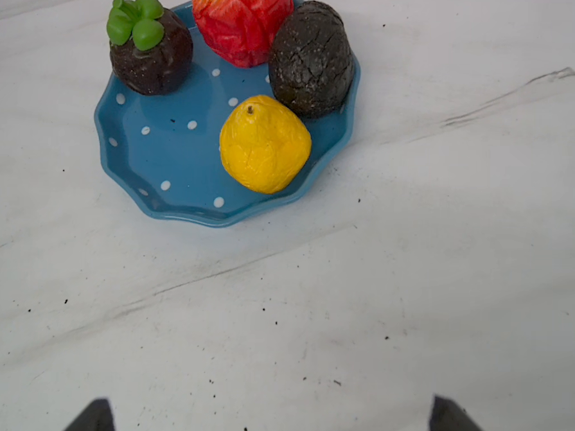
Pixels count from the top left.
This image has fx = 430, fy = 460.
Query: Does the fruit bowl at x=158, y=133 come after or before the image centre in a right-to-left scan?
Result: After
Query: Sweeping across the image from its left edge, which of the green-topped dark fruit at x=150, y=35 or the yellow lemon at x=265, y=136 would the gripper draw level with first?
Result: The green-topped dark fruit
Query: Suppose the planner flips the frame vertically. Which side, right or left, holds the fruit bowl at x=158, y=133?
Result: Left
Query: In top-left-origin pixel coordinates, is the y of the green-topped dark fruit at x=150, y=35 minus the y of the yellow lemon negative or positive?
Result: Negative
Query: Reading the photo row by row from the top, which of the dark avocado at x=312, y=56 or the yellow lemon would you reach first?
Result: The dark avocado
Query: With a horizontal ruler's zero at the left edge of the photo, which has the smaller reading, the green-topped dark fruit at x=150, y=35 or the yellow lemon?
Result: The green-topped dark fruit
